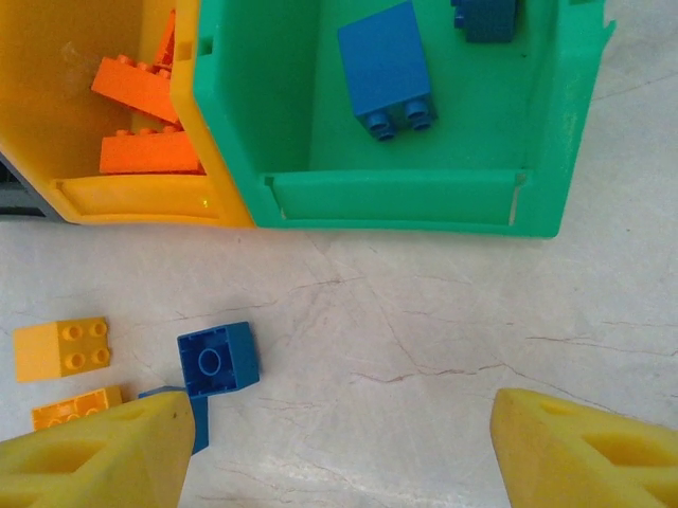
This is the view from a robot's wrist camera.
For the tool tip to get to the green bin at (x=392, y=201), move it 2.0 cm to the right, 2.2 cm up and 8.0 cm forward.
From the fingertips, the distance to the loose blue brick at (x=217, y=360) comes to 13.3 cm.
